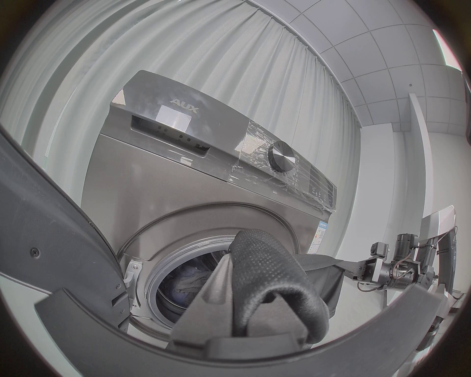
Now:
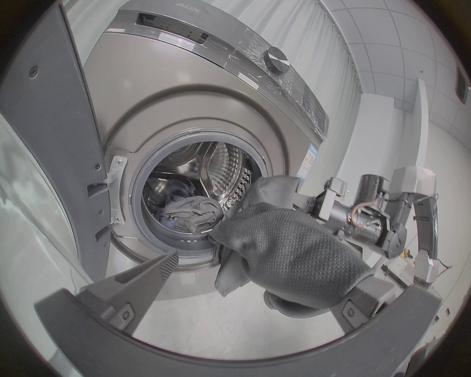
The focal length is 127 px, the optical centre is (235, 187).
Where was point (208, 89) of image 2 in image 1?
[216, 204]
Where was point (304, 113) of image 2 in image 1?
[311, 198]
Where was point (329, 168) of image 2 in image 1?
[341, 212]
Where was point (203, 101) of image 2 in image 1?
[211, 215]
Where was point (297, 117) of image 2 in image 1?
[305, 205]
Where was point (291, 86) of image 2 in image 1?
[297, 177]
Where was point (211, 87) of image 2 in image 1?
[218, 203]
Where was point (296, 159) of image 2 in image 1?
[304, 241]
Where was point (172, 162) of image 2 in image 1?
hidden
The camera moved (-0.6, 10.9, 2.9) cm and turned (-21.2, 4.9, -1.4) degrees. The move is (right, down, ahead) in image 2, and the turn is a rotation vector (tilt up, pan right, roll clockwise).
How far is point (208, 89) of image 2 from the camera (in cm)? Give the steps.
Match in image 1: (216, 204)
Lens distortion: too large to triangulate
Depth by eye ≈ 17.2 cm
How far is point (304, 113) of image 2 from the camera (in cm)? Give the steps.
Match in image 1: (311, 198)
Lens distortion: too large to triangulate
Depth by eye ≈ 26.4 cm
